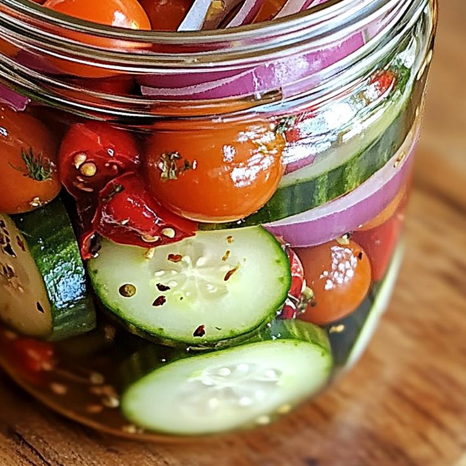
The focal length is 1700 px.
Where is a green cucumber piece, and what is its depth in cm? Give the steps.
Position in the image: (339, 166)
Opposite edges: (201, 229), (422, 92)
Span in pixels = sqrt((422 - 201)^2 + (229 - 92)^2) = 260 px
Real span ≈ 4.6 cm
Depth = focal length * real span / span in pixels = 1700 * 4.6 / 260 = 30.1 cm
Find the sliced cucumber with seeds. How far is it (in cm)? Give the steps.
Position in the image: (226, 381)
Opposite edges: (121, 406), (330, 358)
Span in pixels = sqrt((330 - 121)^2 + (406 - 358)^2) = 214 px
Real span ≈ 4.1 cm
Depth = focal length * real span / span in pixels = 1700 * 4.1 / 214 = 32.6 cm
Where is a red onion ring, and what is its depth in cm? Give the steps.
Position in the image: (348, 204)
Opposite edges: (287, 243), (416, 138)
Span in pixels = sqrt((416 - 287)^2 + (243 - 138)^2) = 166 px
Real span ≈ 3.0 cm
Depth = focal length * real span / span in pixels = 1700 * 3.0 / 166 = 30.7 cm
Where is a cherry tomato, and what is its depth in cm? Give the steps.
Position in the image: (214, 169)
Opposite edges: (147, 175), (281, 164)
Span in pixels = sqrt((281 - 147)^2 + (175 - 164)^2) = 134 px
Real span ≈ 2.3 cm
Depth = focal length * real span / span in pixels = 1700 * 2.3 / 134 = 29.2 cm
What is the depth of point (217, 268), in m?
0.299
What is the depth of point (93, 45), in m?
0.279
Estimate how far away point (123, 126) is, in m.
0.291
